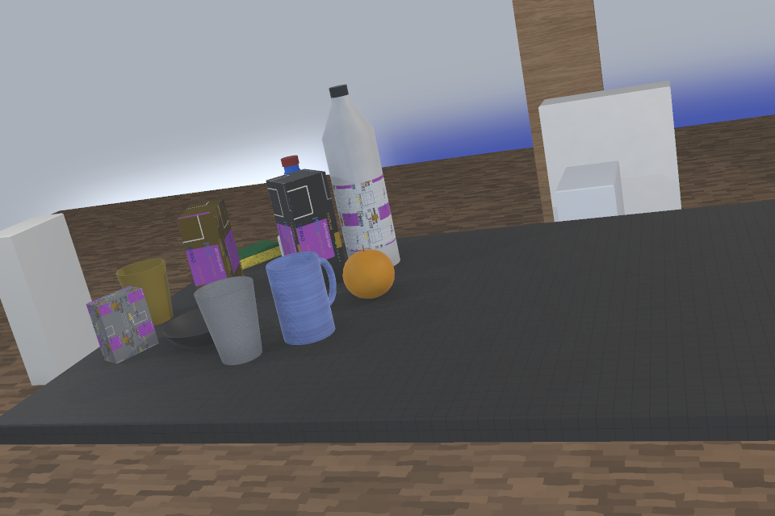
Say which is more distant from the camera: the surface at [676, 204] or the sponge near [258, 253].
The surface at [676, 204].
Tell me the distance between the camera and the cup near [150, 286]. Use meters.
1.28 meters.
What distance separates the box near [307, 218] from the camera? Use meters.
1.28 meters.
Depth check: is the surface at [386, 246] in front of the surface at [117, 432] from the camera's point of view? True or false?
False.
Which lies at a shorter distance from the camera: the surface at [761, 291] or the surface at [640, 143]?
The surface at [761, 291].
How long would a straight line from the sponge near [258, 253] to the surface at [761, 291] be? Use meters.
0.91 meters.
